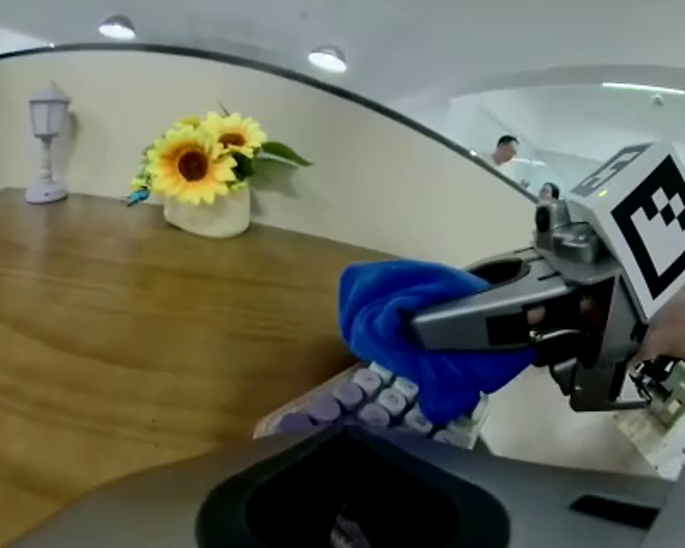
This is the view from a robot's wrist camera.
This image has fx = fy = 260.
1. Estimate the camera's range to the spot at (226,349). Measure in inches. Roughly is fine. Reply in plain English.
The spot at (226,349) lies at roughly 7 in from the camera.
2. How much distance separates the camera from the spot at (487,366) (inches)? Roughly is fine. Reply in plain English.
The distance from the camera to the spot at (487,366) is 6 in.
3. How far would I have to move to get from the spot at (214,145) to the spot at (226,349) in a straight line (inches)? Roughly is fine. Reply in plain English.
A string stretched from the spot at (214,145) to the spot at (226,349) would measure 9 in.
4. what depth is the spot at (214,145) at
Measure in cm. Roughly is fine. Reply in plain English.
From the viewpoint of this photo, the spot at (214,145) is 26 cm away.
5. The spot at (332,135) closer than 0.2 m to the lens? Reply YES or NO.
NO.
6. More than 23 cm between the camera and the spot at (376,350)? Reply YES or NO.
NO.
